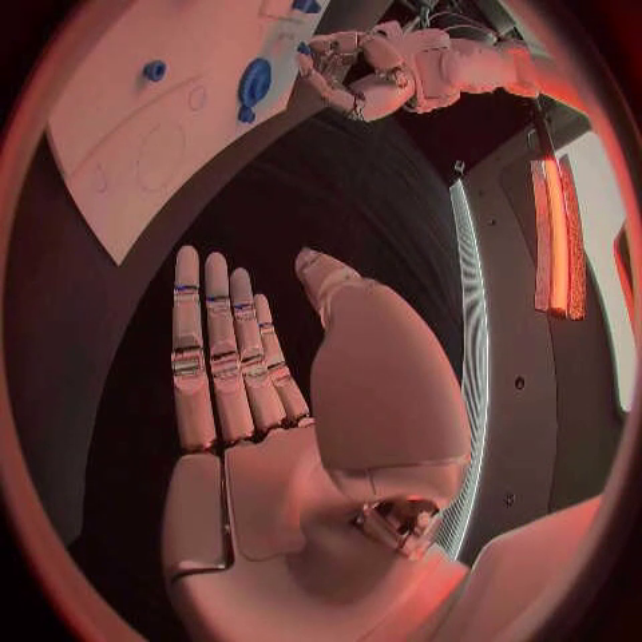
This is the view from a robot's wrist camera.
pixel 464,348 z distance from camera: 143.9 centimetres
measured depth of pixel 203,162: 18.2 centimetres
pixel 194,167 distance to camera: 17.1 centimetres
